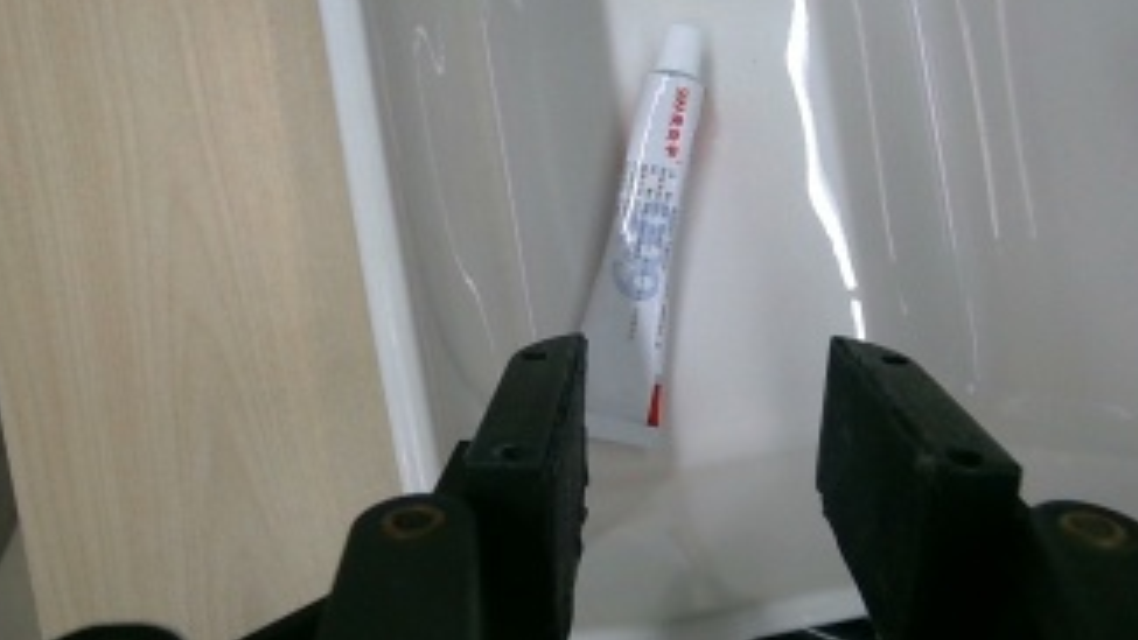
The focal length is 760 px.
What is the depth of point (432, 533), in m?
0.067
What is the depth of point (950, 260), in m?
0.257
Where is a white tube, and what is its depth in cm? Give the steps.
Pixel: (628, 299)
Edges: (613, 438), (663, 46)
Span in pixels = sqrt((663 - 613)**2 + (438 - 46)**2) = 395 px
Real span ~ 13.2 cm
Distance from the camera = focal length * real span / span in pixels = 760 * 13.2 / 395 = 25.4 cm
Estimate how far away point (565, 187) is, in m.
0.259
